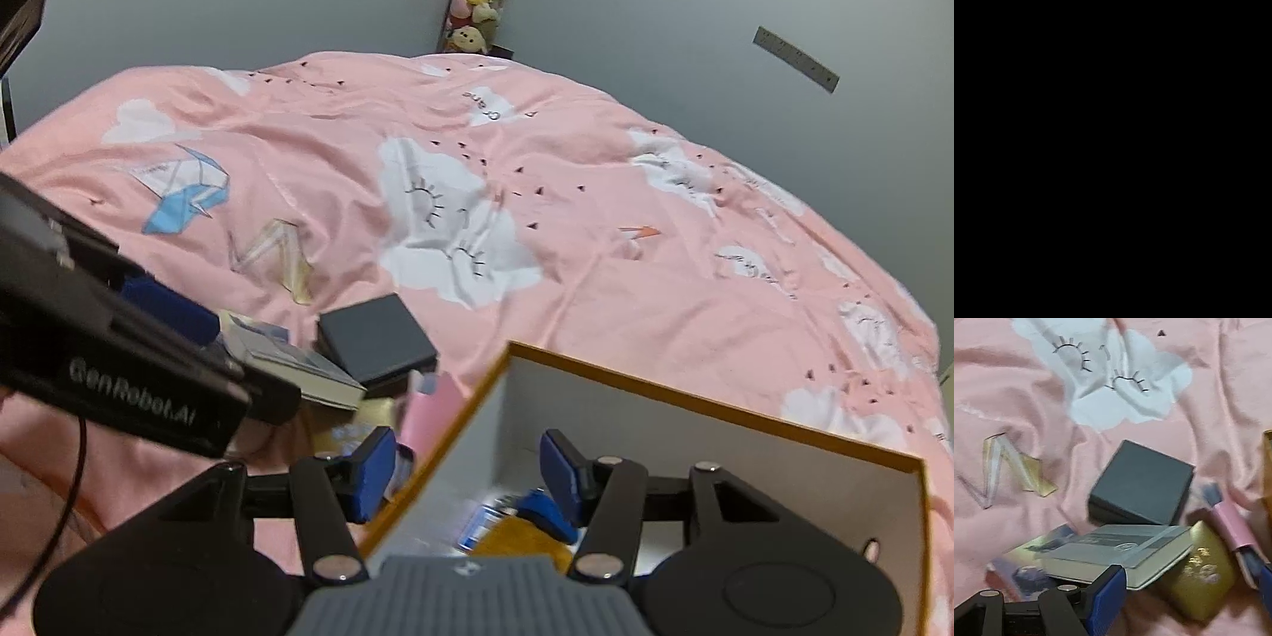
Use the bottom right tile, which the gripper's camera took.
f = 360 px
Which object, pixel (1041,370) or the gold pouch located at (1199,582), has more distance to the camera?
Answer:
pixel (1041,370)
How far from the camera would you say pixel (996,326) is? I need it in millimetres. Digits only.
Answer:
384
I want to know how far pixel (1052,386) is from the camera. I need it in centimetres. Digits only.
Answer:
36.7
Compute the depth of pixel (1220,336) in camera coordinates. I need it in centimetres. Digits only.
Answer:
44.5
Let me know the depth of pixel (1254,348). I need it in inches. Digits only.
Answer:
16.4
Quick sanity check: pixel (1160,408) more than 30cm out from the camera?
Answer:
Yes
